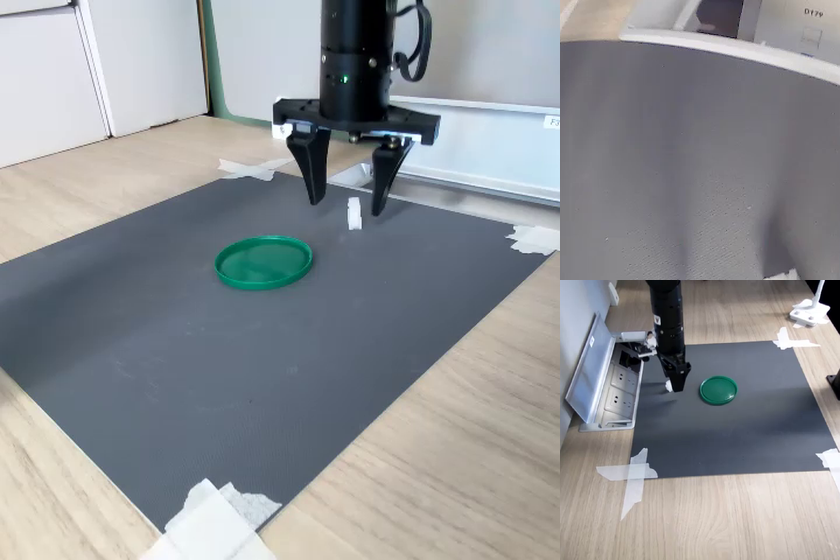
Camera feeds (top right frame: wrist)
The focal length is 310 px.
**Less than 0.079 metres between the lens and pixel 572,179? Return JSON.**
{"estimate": false}

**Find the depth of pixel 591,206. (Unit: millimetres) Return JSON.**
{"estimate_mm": 114}

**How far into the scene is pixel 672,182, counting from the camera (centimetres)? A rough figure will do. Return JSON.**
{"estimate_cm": 10}

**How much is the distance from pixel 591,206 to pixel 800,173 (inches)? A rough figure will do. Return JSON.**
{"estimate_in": 3}

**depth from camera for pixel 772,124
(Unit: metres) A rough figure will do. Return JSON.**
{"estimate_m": 0.09}

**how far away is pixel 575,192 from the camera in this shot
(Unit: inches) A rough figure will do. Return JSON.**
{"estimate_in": 5}

